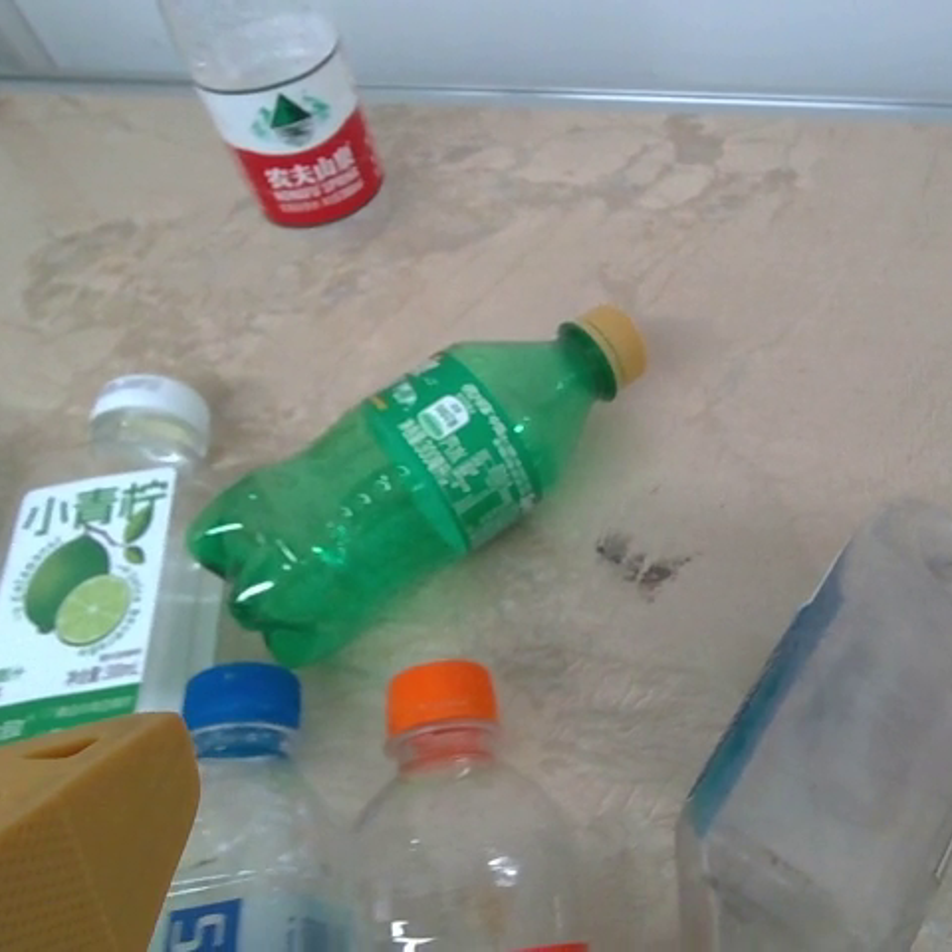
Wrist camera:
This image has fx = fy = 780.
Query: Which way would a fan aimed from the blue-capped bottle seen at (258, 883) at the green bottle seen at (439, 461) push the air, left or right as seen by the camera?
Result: right
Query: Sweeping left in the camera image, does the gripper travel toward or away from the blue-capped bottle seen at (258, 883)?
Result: toward
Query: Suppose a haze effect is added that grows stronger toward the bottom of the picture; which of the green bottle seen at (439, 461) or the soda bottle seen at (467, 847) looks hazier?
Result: the soda bottle
